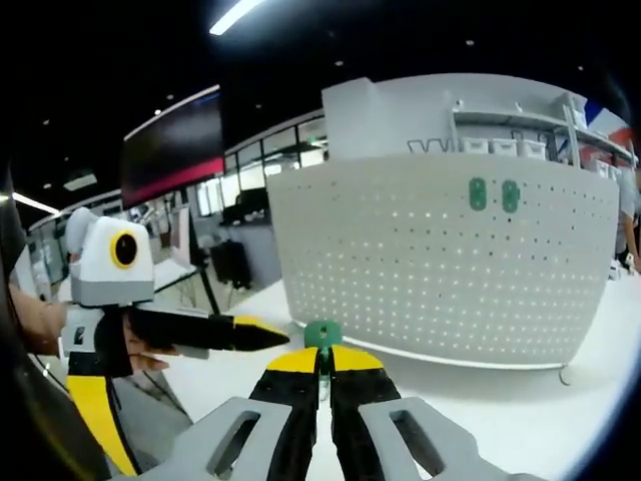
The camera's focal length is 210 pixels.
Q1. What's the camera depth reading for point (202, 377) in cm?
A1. about 34.1 centimeters

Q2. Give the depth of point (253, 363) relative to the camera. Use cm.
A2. about 39.5 centimeters

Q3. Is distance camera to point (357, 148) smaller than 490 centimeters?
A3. yep

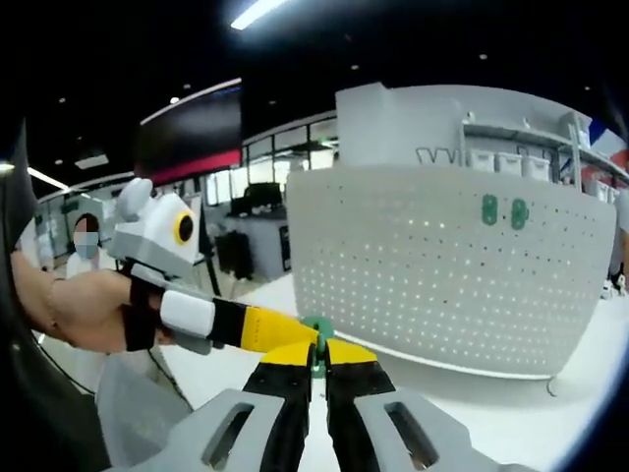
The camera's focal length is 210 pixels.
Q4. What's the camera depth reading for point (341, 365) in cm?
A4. about 7.9 centimeters

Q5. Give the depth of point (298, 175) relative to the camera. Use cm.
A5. about 42.2 centimeters

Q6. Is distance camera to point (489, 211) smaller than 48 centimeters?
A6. yep

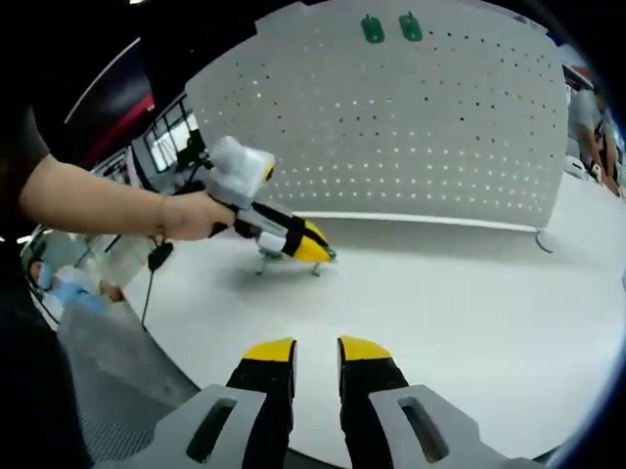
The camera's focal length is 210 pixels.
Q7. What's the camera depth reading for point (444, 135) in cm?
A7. about 22.2 centimeters

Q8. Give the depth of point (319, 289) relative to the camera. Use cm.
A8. about 27.1 centimeters

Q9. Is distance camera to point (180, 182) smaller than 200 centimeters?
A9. nope

